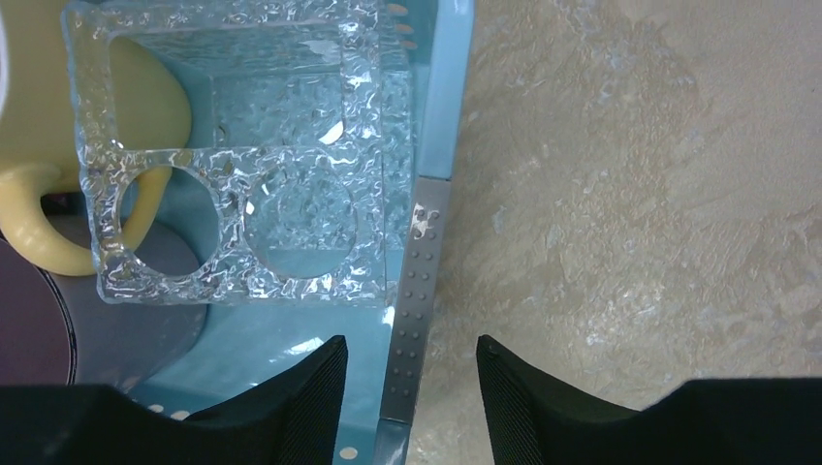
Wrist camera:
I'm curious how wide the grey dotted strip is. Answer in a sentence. I'd put it at 1.1 centimeters.
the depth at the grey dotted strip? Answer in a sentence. I'd estimate 12.6 centimeters.
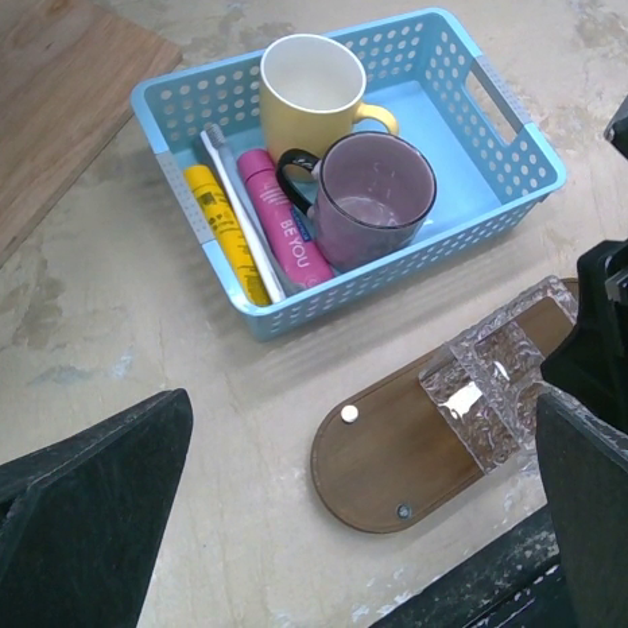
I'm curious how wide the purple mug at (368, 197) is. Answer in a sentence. I'd put it at 9.9 centimeters.
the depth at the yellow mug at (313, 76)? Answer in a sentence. I'd estimate 46.6 centimeters.
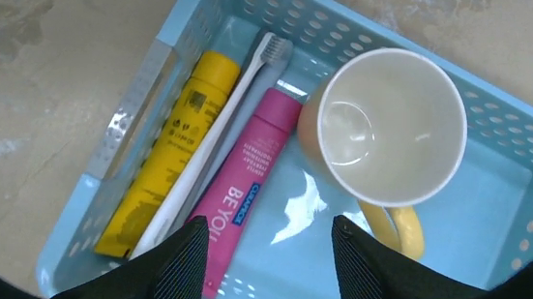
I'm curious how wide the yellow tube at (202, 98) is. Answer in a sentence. I'd put it at 2.4 centimeters.
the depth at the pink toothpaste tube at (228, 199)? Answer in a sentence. I'd estimate 28.0 centimeters.
